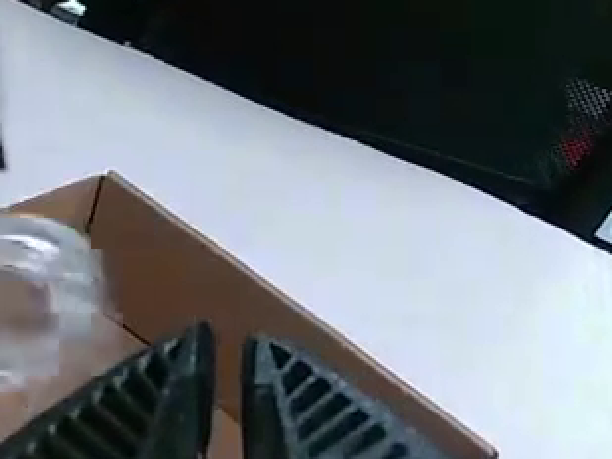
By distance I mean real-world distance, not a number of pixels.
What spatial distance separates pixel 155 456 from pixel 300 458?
0.058 feet

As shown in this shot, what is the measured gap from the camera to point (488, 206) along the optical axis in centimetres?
46.3

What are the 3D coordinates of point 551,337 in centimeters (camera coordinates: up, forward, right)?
(-4.6, 38.9, 10.5)

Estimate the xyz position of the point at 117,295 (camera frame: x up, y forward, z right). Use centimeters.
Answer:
(-2.2, 30.0, -6.4)

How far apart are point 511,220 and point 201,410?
353mm

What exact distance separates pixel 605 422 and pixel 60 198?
22.4cm

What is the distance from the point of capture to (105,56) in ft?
1.533

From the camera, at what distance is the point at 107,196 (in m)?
0.286

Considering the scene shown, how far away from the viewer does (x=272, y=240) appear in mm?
382

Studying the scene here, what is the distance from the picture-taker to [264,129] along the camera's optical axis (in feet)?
1.499

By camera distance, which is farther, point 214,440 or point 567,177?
point 567,177

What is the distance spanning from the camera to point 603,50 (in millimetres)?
542

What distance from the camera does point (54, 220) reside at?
0.278m

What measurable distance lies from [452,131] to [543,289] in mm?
227

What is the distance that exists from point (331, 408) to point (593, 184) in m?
0.536

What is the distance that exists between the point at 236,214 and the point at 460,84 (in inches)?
10.08

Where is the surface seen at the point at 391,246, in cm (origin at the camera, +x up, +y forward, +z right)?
(-0.8, 40.7, 3.9)

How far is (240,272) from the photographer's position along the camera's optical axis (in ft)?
0.897

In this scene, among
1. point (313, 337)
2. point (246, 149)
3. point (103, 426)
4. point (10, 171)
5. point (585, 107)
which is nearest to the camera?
point (103, 426)

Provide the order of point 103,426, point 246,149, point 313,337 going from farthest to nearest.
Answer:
point 246,149 → point 313,337 → point 103,426

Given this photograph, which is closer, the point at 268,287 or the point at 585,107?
the point at 268,287

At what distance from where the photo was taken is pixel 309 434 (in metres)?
0.109

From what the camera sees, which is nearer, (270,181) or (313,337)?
(313,337)
